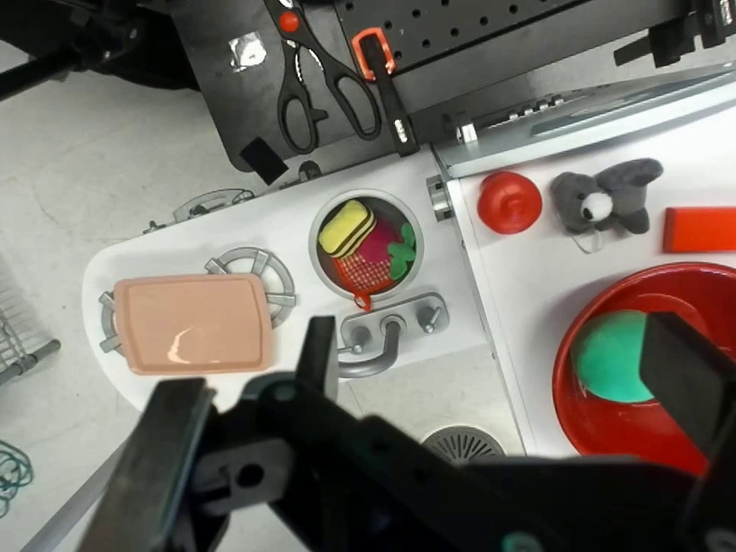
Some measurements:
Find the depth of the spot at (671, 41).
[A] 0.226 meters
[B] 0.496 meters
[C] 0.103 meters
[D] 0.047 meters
[B]
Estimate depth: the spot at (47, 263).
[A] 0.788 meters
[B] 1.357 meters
[B]
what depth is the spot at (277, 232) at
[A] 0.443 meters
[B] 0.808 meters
[B]
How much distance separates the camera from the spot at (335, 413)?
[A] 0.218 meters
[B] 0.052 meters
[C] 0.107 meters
[C]
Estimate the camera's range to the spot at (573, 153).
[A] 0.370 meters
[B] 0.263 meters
[A]
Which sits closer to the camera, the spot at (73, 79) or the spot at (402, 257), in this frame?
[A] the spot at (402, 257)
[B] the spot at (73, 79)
[A]
